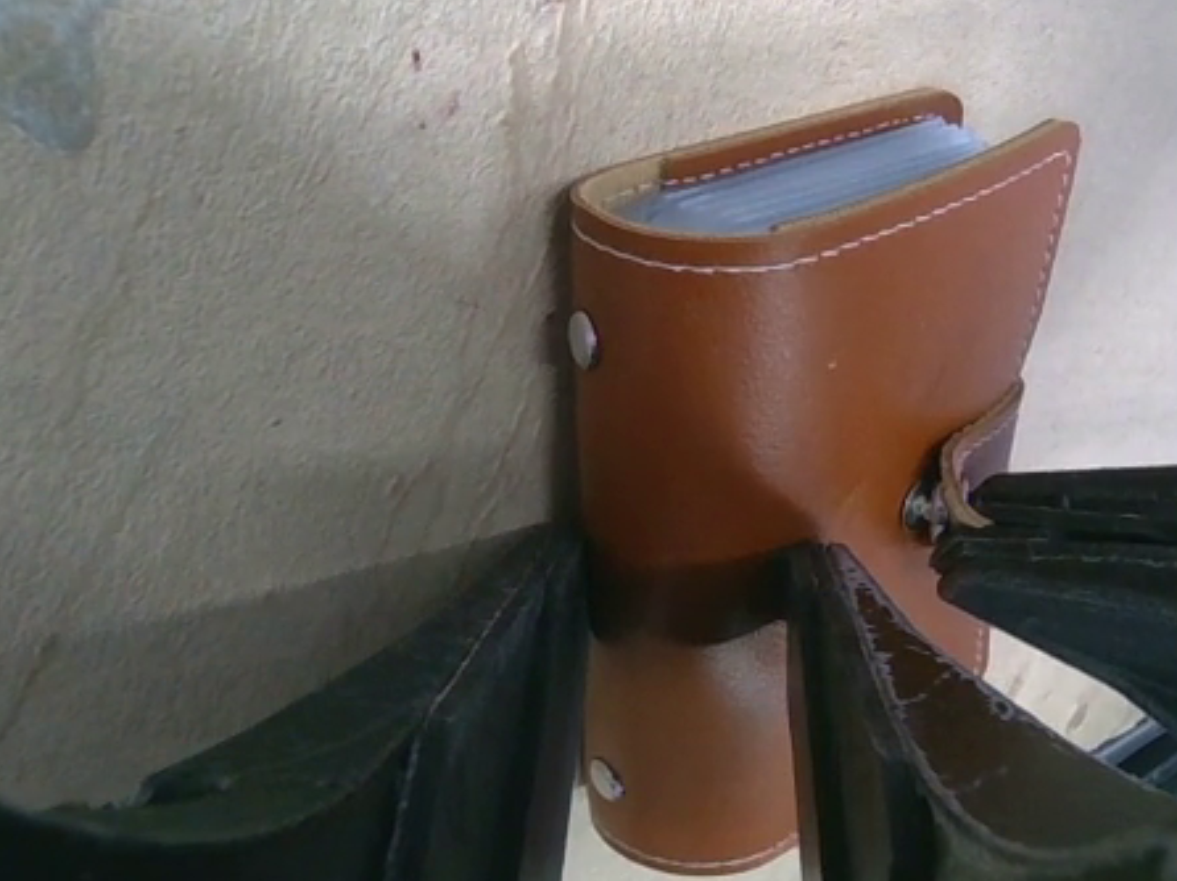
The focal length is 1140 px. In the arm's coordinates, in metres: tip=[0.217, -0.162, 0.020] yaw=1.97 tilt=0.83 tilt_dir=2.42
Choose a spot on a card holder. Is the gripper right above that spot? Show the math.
Card holder: at (803, 344)
Going straight down, the gripper lands at: (687, 559)
Gap right in the image ≈ 0.008 m
Gap up in the image ≈ 0.034 m
Image right, in the arm's axes = (cos(yaw), sin(yaw)) = (cos(1.97), sin(1.97)) = (-0.389, 0.921)
Image up, in the arm's axes = (-sin(yaw), cos(yaw)) = (-0.921, -0.389)
Move = gap right × image right + gap up × image up = 0.008 × (-0.389, 0.921) + 0.034 × (-0.921, -0.389) = (-0.034, -0.006) m
Goal = tip + move = (0.217, -0.162) + (-0.034, -0.006) = (0.183, -0.168) m
Length of the move = √((-0.034)² + (-0.006)²) = 0.035 m
Lined up (within 0.02 m)? 0.035 ≥ 0.02, so no
